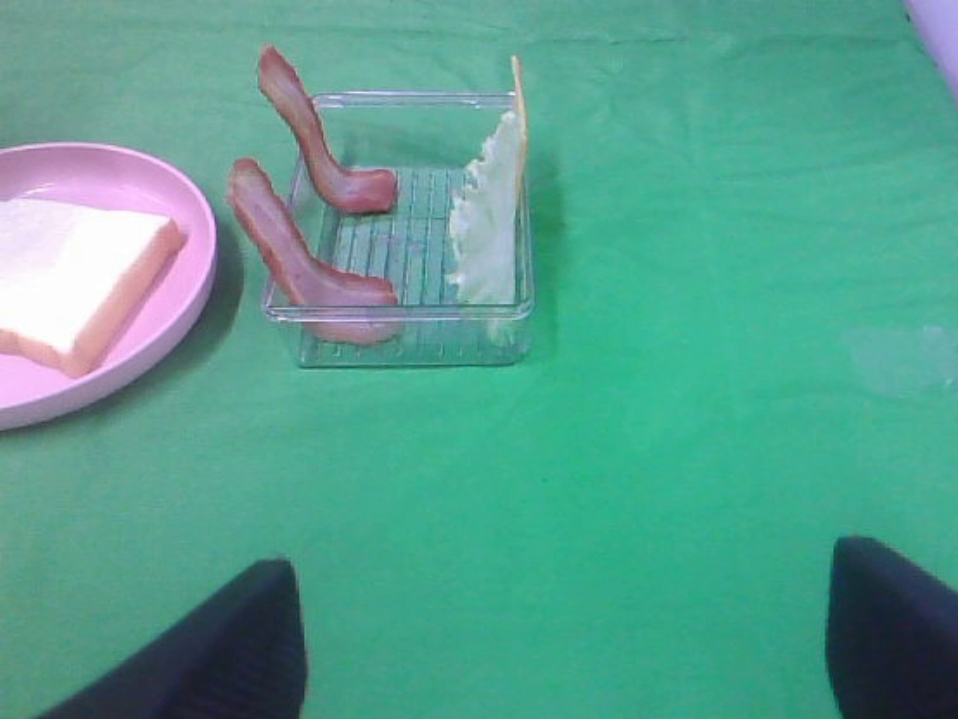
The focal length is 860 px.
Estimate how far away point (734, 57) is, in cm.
66.6
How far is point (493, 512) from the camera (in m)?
0.405
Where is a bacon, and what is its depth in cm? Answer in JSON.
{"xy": [355, 190], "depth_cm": 53.3}
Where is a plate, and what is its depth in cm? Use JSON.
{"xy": [87, 173], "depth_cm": 52.6}
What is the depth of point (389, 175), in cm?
54.7
